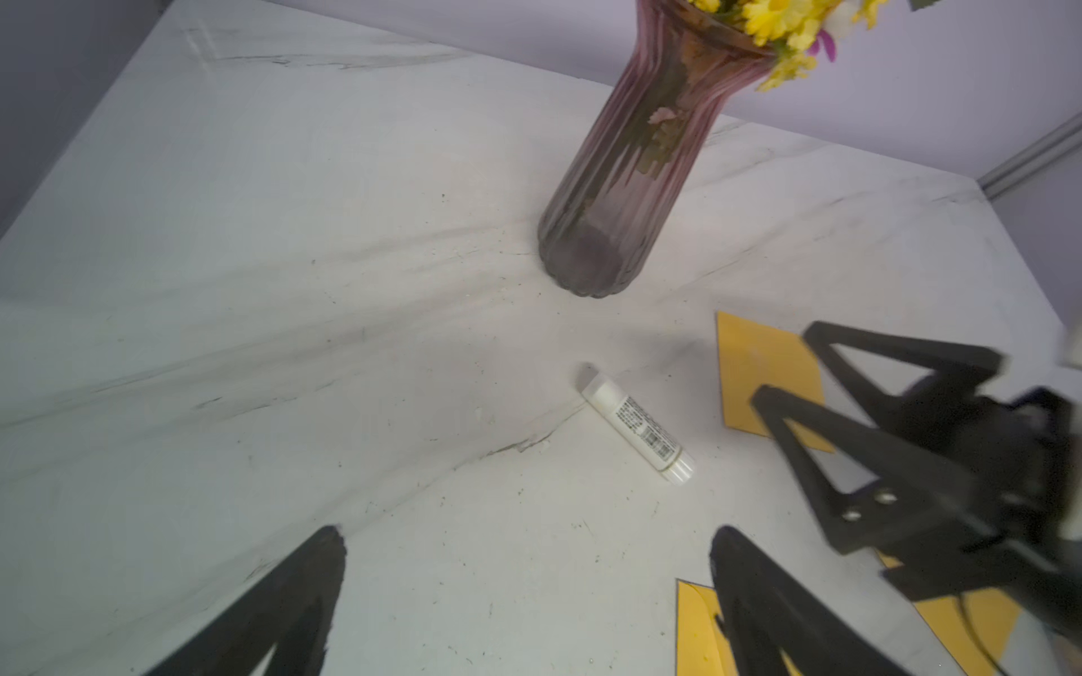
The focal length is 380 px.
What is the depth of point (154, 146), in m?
0.32
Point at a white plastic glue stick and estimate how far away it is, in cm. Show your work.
Location: (603, 392)
Opposite edges: (590, 381), (689, 478)
Size in the image = √((689 - 590)² + (478 - 381)²) = 139 px
Actual size ≈ 10.4 cm
Distance = focal length · actual size / size in the image = 380 · 10.4 / 139 = 28.4 cm
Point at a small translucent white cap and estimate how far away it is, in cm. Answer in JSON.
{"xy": [678, 472], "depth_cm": 29.5}
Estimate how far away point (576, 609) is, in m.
0.25
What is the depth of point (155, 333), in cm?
26.6
